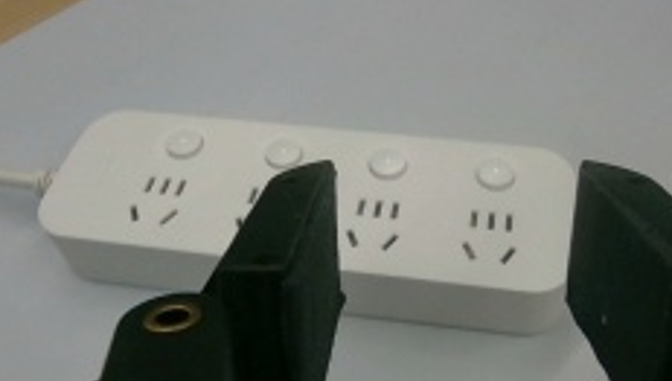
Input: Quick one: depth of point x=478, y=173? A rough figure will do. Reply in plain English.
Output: I'd say 9 inches.
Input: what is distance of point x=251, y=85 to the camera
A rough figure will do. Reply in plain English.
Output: Approximately 13 inches.
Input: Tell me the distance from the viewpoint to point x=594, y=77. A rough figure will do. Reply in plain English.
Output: Its depth is about 12 inches.
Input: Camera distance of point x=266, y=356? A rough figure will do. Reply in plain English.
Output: The camera is 3 inches from point x=266, y=356.
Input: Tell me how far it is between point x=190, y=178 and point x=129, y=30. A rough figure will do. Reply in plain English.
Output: About 6 inches, straight-line.
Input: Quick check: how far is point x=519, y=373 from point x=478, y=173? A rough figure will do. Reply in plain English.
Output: That's roughly 3 inches.
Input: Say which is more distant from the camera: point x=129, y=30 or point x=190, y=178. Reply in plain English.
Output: Point x=129, y=30, I'd say.
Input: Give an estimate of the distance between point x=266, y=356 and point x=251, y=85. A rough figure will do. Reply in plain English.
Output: Approximately 10 inches.
